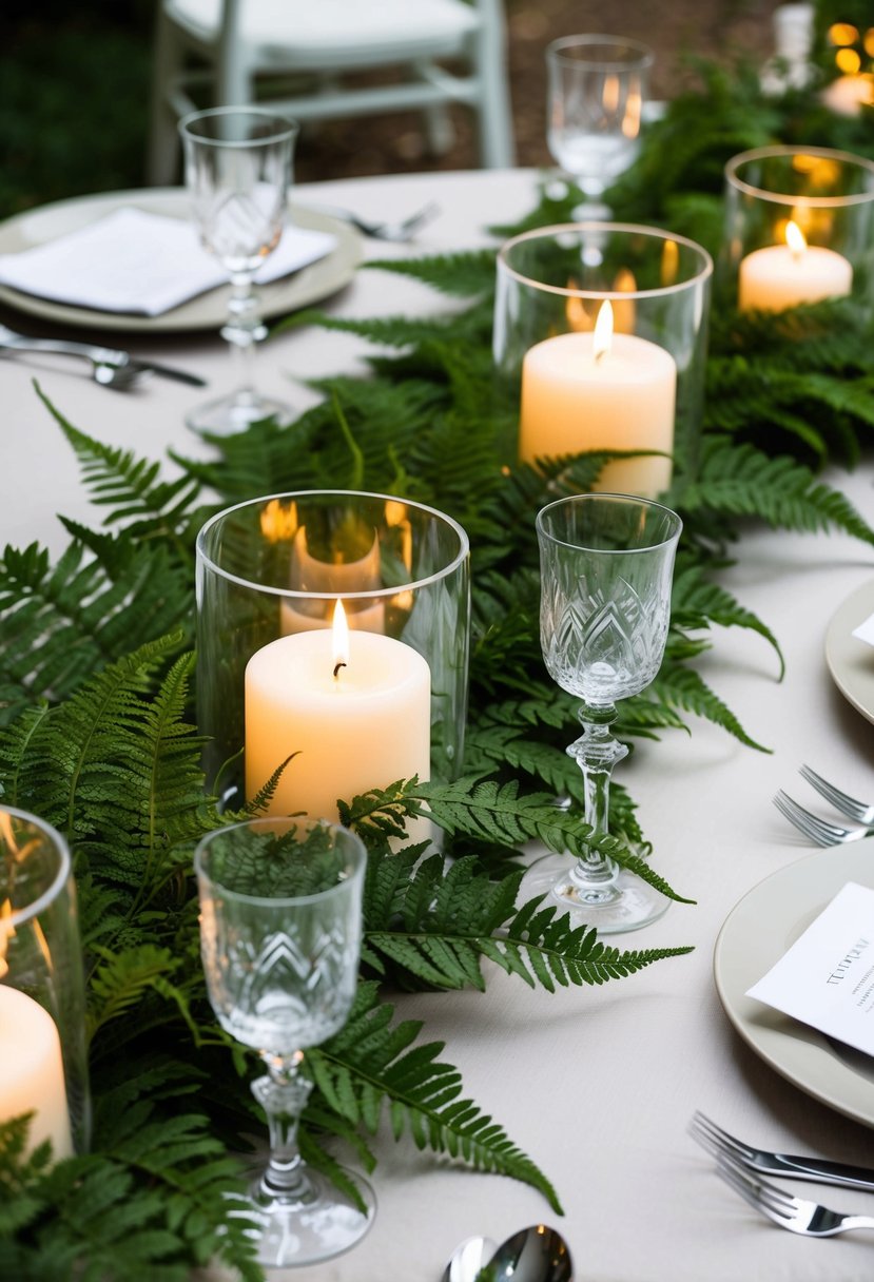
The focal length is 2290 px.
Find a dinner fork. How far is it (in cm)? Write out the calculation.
Position in the image: (387, 225)
Opposite edges: (319, 209), (434, 217)
Size in pixels = sqrt((434 - 319)^2 + (217 - 209)^2) = 115 px
Actual size ≈ 8.4 cm
Depth = focal length * actual size / size in pixels = 2290 * 8.4 / 115 = 167.3 cm
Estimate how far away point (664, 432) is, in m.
1.197
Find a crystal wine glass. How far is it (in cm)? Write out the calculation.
Position in the image: (287, 1003)
Opposite edges: (272, 818), (303, 1260)
Size in pixels = sqrt((303 - 272)^2 + (1260 - 818)^2) = 443 px
Actual size ≈ 14.9 cm
Depth = focal length * actual size / size in pixels = 2290 * 14.9 / 443 = 77.0 cm
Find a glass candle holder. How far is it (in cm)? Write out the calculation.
Position in the image: (328, 654)
Opposite edges: (305, 813), (354, 492)
Size in pixels = sqrt((354 - 305)^2 + (813 - 492)^2) = 325 px
Actual size ≈ 13.2 cm
Depth = focal length * actual size / size in pixels = 2290 * 13.2 / 325 = 93.0 cm
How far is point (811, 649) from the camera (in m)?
1.155
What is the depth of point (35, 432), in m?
1.340
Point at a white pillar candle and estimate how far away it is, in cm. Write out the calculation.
Position in the image: (334, 718)
Opposite edges: (246, 754), (429, 682)
Size in pixels = sqrt((429 - 246)^2 + (754 - 682)^2) = 197 px
Actual size ≈ 7.9 cm
Depth = focal length * actual size / size in pixels = 2290 * 7.9 / 197 = 91.8 cm
